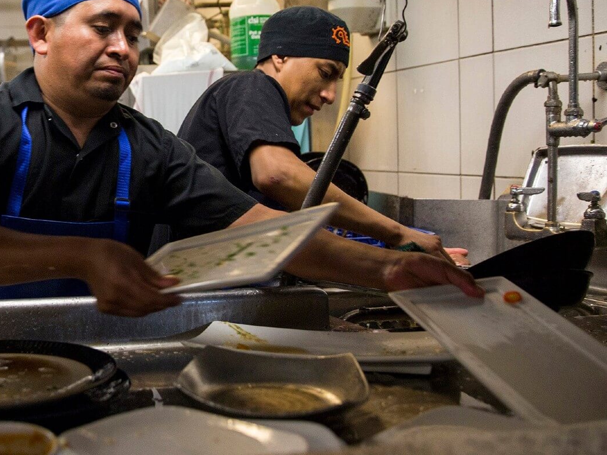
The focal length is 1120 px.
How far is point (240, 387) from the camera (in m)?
1.390
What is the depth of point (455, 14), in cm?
292.4
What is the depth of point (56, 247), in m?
1.527
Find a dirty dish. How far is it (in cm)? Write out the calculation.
Position in the image: (325, 344)
Endpoints: (183, 341), (451, 357)
Apparent size = √((451 − 183)² + (357 − 341)²) = 268 px
True size ≈ 38.2 cm
Depth = focal length × true size / apparent size = 1120 × 38.2 / 268 = 159.6 cm
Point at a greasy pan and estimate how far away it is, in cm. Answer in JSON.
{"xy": [23, 347], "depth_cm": 149.8}
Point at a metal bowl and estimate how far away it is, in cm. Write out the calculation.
Position in the image: (273, 383)
Endpoints: (176, 380), (367, 386)
Apparent size = √((367 − 176)² + (386 − 380)²) = 191 px
True size ≈ 23.7 cm
Depth = focal length × true size / apparent size = 1120 × 23.7 / 191 = 139.0 cm
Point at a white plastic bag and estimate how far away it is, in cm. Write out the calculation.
Position in the image: (187, 48)
Endpoints: (155, 47), (231, 62)
Apparent size = √((231 − 155)² + (62 − 47)²) = 77 px
True size ≈ 25.3 cm
Depth = focal length × true size / apparent size = 1120 × 25.3 / 77 = 368.0 cm
